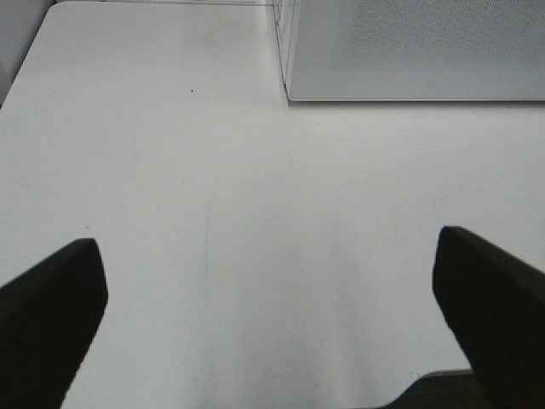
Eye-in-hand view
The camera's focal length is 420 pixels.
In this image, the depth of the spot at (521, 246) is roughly 395 mm.
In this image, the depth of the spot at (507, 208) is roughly 426 mm.
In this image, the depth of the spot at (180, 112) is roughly 510 mm.
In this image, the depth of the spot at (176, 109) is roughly 512 mm.
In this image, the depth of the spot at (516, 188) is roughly 444 mm.
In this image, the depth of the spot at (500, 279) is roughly 93 mm.
